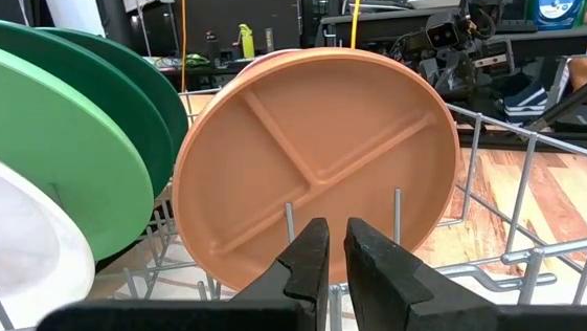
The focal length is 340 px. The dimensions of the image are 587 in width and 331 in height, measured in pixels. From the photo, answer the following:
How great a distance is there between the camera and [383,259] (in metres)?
0.07

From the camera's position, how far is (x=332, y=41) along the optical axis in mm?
1153

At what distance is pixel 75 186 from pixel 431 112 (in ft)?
0.85

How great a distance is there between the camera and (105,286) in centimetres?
37.9

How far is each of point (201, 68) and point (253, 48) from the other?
46.8 cm

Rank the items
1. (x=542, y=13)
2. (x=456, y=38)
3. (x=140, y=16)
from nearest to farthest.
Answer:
(x=456, y=38), (x=542, y=13), (x=140, y=16)

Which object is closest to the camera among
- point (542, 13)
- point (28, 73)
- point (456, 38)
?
point (28, 73)

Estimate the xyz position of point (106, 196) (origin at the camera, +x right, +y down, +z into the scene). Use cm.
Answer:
(-14.6, 2.4, 26.4)

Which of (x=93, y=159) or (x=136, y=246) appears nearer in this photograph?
(x=93, y=159)

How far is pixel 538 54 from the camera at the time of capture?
3.223 ft

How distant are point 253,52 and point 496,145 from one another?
2.28m

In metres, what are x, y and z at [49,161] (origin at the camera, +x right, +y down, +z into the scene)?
(-0.168, -0.002, 0.233)

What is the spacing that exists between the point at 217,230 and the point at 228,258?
22mm

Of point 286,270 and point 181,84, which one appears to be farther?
point 181,84

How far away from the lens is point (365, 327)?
81mm

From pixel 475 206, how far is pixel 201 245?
40.9 centimetres

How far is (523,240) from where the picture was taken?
1.287 ft

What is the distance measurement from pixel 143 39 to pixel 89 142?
4.42 m

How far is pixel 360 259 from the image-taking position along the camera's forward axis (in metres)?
0.08

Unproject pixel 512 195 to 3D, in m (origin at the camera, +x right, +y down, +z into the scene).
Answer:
(0.326, 0.045, 0.495)

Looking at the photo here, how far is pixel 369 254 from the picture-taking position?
0.08 meters

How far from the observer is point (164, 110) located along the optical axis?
44.2 centimetres

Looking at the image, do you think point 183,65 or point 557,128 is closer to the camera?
point 557,128
